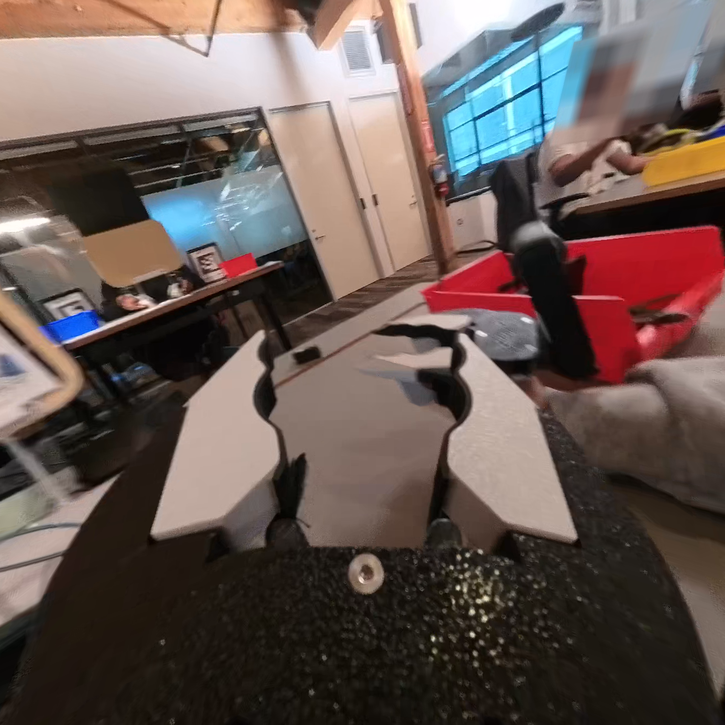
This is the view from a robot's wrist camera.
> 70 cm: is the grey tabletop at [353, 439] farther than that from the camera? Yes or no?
no
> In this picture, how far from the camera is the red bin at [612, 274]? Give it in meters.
0.444 m
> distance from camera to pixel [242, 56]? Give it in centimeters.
332.9 cm
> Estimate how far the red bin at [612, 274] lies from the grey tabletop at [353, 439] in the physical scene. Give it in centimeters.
44.3 cm
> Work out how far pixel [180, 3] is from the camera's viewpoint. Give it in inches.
114.0 in
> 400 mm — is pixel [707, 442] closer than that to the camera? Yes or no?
yes
